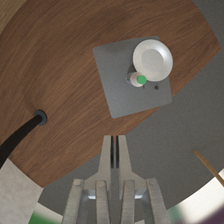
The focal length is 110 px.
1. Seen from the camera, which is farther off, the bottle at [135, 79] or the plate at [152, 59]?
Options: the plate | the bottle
the plate
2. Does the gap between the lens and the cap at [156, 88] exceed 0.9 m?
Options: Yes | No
No
